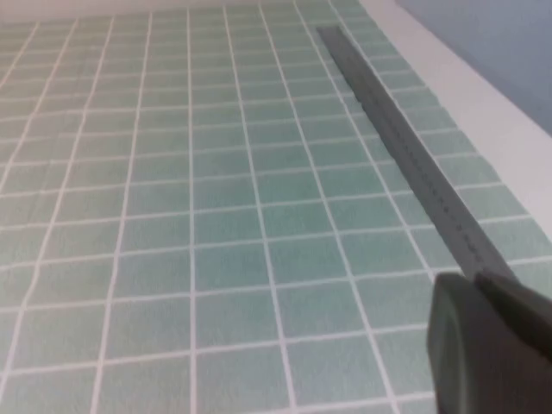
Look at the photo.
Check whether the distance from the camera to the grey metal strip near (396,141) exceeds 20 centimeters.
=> Yep.
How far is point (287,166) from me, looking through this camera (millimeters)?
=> Estimated at 420 millimeters.
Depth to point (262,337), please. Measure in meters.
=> 0.288 meters from the camera.
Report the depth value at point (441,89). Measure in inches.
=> About 20.7 inches.
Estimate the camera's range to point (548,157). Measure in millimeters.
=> The depth is 427 millimeters.
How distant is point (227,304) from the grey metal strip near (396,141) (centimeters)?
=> The distance is about 22.5 centimeters.
